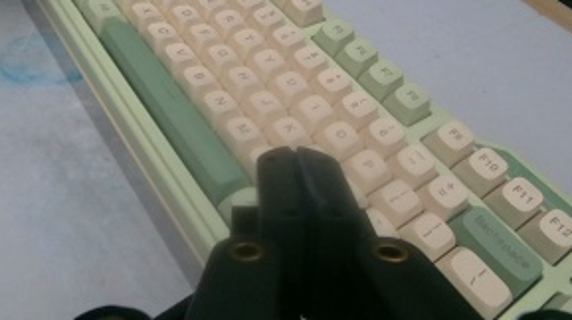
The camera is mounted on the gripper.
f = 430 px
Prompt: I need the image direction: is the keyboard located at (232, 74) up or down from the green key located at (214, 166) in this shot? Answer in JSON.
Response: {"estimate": "up"}

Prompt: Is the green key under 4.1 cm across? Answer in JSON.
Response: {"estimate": true}

